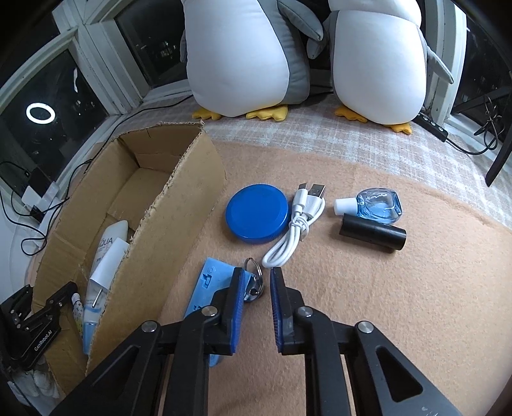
**Question:** How wide is the blue disc, so I know how far to open the claw? I need it in m.
**Answer:** 0.049

**Question:** Distance of the blue disc from the lens? I need it in m.
**Answer:** 0.151

**Question:** How far do you reckon the blue case at 216,275 is from the black cylinder at 360,228? I need it in m.
**Answer:** 0.107

**Question:** Not the pixel distance, the real one: how far is the blue disc at 256,211 from the cardboard box at 160,178? I need it in m.
**Answer:** 0.133

